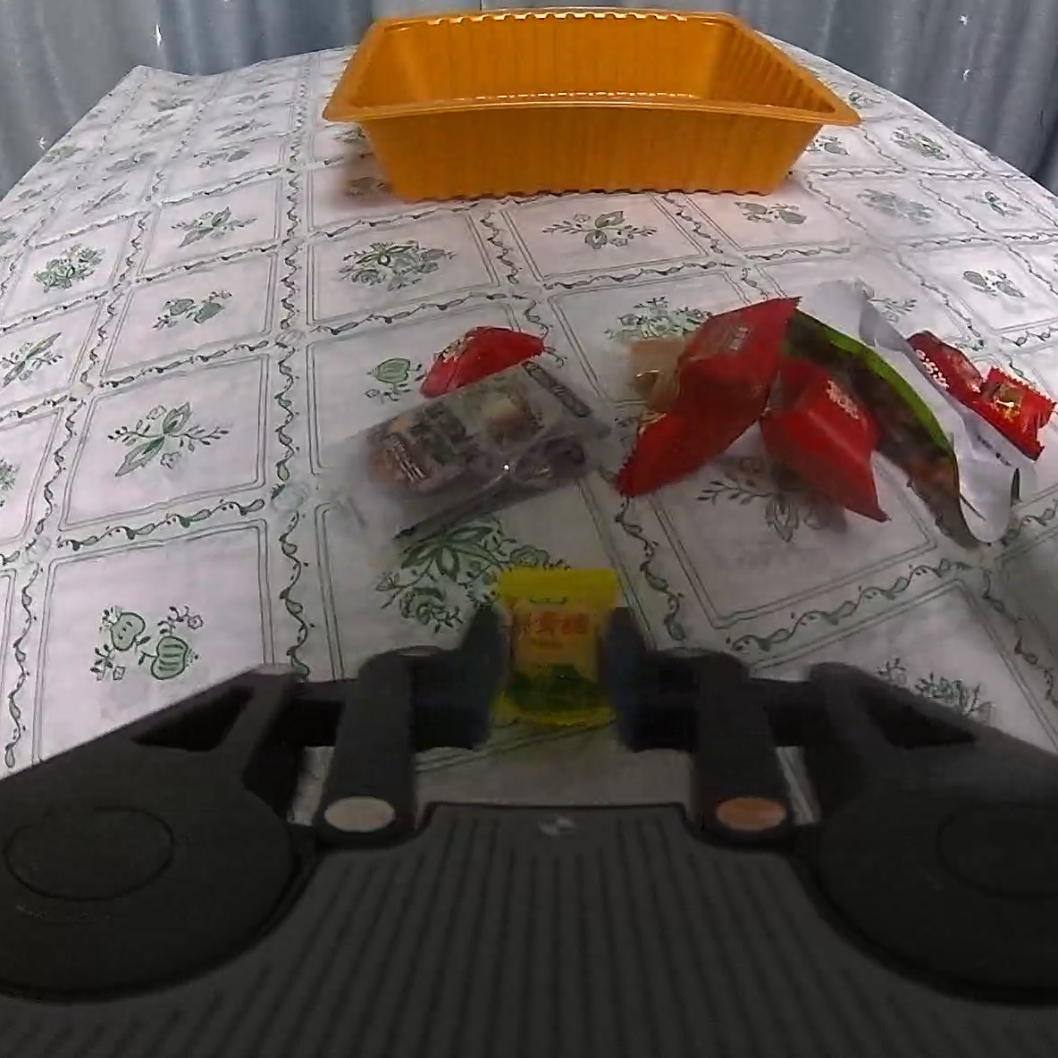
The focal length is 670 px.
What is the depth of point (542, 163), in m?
0.317
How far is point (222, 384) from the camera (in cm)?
23.9
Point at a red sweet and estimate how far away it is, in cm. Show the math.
Pixel: (481, 354)
Opposite edges: (426, 375), (525, 333)
Apparent span = √((525 − 426)² + (375 − 333)²) = 108 px
True span ≈ 3.7 cm
Depth = focal length × true span / apparent span = 670 × 3.7 / 108 = 23.0 cm
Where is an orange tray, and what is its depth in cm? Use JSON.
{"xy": [450, 120], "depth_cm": 28.2}
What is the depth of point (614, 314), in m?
0.268
